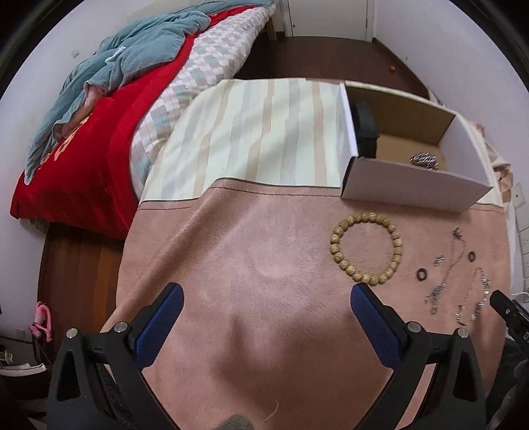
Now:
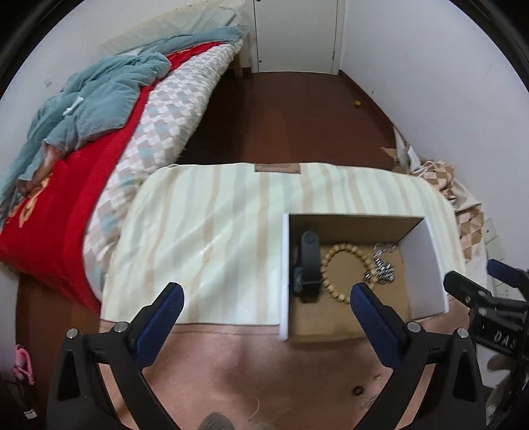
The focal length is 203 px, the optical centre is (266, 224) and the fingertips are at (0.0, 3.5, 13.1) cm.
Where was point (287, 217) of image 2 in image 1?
[345, 90]
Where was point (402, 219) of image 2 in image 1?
[440, 110]
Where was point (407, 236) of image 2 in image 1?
[446, 135]
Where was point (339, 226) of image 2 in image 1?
[387, 109]
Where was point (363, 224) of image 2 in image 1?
[408, 113]
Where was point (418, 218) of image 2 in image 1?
[453, 114]
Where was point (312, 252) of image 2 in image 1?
[367, 115]
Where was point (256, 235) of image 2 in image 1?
[313, 115]
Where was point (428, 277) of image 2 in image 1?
[469, 162]
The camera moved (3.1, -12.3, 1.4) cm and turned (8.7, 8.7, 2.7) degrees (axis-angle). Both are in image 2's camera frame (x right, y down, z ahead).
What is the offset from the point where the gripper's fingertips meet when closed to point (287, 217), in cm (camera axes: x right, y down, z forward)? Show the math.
Match in image 1: (345, 90)
Lens distortion: too large to triangulate
Depth ≈ 19.6 cm
Right of the camera = (x - centre x) · depth / focal length = (287 - 266) · 19.6 / 203 = 2.0 cm
Down from the camera = (y - centre y) · depth / focal length = (217 - 224) · 19.6 / 203 = -0.7 cm
Offset = (right, down, depth) - fingertips = (2.0, -0.7, 19.6) - (0.0, 3.5, 13.1) = (2.0, -4.2, 6.5) cm
Would the fingertips close on that exact spot? no
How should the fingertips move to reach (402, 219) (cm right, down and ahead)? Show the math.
Match in image 1: (440, 110)
Lens distortion: too large to triangulate
Depth ≈ 19.7 cm
Right of the camera ≈ 15.8 cm
Down from the camera ≈ -0.6 cm
Offset = (right, down, depth) - fingertips = (15.8, -0.6, 19.7) - (0.0, 3.5, 13.1) = (15.8, -4.1, 6.6) cm
Would the fingertips close on that exact spot? no
